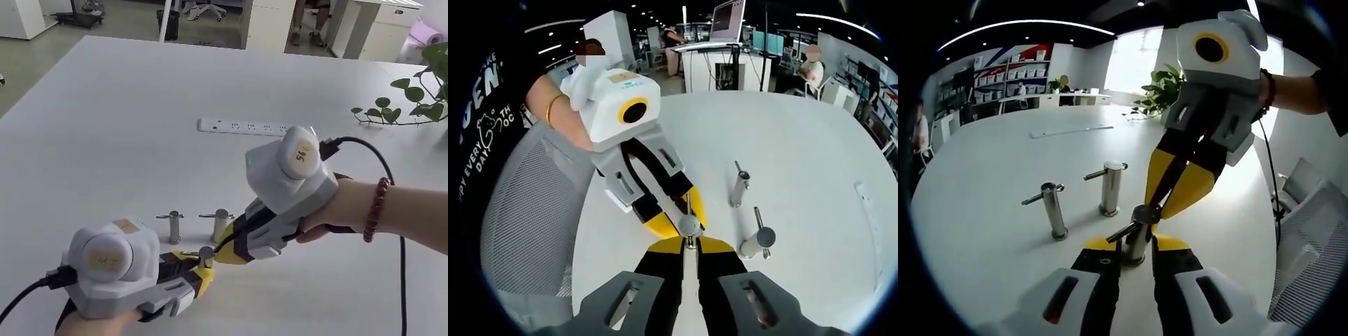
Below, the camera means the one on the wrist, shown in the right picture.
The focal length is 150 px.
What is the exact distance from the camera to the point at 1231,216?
0.205 metres

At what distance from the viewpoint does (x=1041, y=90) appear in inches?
142.79

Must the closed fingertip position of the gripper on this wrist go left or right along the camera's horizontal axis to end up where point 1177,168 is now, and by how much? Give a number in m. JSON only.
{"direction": "right", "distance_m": 0.030}

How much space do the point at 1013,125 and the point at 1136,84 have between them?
10.693 ft

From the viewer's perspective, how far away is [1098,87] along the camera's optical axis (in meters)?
3.966

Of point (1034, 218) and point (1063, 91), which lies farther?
point (1063, 91)

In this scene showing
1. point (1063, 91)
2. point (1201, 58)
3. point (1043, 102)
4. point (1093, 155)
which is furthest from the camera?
point (1063, 91)

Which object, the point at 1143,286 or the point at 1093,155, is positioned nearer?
the point at 1143,286

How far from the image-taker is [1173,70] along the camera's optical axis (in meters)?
0.664

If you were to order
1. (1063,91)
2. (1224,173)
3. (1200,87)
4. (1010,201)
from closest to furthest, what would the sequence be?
(1200,87), (1010,201), (1224,173), (1063,91)

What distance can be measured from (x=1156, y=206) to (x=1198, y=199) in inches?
1.25

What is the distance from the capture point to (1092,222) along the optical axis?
0.518ft

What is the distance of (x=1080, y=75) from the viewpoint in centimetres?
434.3

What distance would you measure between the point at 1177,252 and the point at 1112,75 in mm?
4452

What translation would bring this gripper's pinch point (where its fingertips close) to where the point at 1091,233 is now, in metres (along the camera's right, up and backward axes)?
(-0.050, -0.009, -0.030)

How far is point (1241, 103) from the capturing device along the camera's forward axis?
9.1 centimetres

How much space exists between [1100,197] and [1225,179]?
1.012ft

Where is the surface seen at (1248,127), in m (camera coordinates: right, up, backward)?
(0.087, 0.033, -0.084)

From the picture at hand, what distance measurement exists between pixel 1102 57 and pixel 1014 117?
447.4 cm

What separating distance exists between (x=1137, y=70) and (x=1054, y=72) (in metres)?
2.977

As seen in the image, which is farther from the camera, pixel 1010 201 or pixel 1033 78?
pixel 1033 78

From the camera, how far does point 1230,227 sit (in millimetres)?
182

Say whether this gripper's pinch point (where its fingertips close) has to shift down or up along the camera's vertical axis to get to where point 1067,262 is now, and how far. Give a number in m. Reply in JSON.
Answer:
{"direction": "down", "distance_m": 0.026}

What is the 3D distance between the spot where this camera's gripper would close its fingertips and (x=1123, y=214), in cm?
6.6

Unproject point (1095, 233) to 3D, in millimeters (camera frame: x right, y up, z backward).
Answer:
(-41, -68, -146)

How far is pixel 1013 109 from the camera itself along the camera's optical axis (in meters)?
2.595

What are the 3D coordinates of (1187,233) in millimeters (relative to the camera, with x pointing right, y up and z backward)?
(68, -79, -168)
